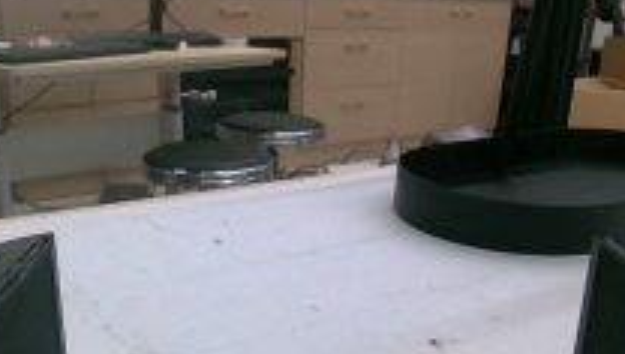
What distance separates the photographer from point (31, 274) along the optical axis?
0.277 feet

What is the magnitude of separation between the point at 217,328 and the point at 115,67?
1268mm

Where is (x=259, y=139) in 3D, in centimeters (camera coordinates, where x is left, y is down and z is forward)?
(14.9, -10.1, 182.7)

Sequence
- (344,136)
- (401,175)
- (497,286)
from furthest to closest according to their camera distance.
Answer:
(344,136) > (401,175) > (497,286)

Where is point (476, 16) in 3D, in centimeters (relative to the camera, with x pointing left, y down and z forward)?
(-78.6, -77.2, 334.1)

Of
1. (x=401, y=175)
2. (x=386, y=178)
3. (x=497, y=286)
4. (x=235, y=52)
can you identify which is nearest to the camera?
(x=497, y=286)

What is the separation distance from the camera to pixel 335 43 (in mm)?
2953

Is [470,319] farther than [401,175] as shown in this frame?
No

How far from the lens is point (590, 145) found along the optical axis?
599 mm

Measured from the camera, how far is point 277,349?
265mm

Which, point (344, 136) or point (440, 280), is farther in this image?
point (344, 136)

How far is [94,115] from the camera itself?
245.8 cm

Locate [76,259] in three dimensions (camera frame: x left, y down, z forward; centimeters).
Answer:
(13.0, 4.6, 34.8)

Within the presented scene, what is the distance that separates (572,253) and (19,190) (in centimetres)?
172.7

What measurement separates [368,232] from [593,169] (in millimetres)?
279

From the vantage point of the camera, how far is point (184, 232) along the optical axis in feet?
1.30

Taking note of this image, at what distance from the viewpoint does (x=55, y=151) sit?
1.81 metres

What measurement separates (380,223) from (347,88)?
263.8 cm

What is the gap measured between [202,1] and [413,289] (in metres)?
2.50

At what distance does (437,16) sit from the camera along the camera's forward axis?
321.6cm

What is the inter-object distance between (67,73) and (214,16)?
141.6 cm

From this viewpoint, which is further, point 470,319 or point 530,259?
point 530,259

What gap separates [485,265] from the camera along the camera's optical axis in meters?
0.36
